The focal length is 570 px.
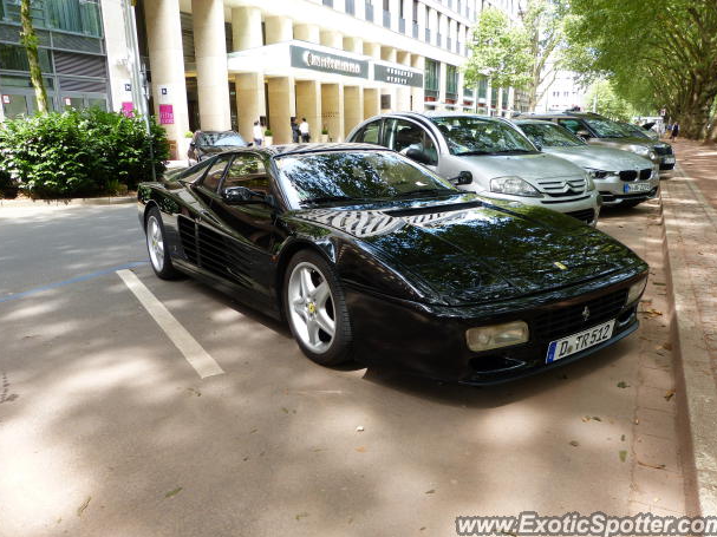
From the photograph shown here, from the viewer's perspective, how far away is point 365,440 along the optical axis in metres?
2.88

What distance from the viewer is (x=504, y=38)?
44128mm

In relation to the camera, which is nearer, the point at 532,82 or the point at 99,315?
the point at 99,315

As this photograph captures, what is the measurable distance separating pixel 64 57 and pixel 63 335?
2100 centimetres

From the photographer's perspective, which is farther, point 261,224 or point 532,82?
point 532,82

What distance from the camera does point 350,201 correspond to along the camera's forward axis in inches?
160

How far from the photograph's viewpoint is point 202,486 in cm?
254

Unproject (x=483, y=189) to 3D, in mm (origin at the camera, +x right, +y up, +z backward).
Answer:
(1463, 923, -6652)

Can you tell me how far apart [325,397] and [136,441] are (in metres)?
1.04

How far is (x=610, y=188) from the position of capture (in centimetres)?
913

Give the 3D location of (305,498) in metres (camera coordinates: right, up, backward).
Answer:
(-0.23, -0.99, -2.43)

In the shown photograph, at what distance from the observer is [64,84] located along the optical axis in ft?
71.1

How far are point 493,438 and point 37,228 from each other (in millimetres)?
9047

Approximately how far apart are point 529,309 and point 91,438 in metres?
2.36

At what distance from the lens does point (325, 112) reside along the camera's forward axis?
41.1m

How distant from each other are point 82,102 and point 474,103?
1978 inches

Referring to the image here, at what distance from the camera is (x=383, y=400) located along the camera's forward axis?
327 cm

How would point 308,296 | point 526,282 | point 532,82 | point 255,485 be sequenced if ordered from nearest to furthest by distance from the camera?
point 255,485 → point 526,282 → point 308,296 → point 532,82

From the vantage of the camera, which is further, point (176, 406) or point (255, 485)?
point (176, 406)

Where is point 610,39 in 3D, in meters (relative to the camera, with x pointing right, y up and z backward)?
(10.93, 9.95, -24.76)

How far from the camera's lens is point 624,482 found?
2.53m

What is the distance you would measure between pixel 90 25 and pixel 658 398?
24.8 metres

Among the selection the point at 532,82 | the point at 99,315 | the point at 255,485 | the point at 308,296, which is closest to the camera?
the point at 255,485
